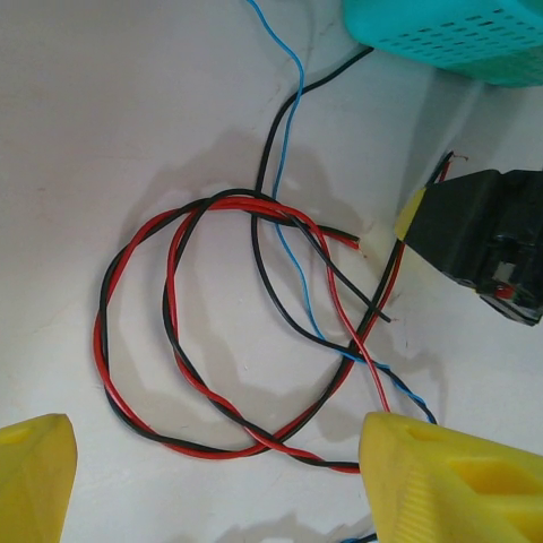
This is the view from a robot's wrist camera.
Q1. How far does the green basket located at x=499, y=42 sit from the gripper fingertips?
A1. Around 0.268 meters

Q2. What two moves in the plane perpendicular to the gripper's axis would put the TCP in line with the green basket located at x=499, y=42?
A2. Right: 0.155 meters, up: 0.080 meters

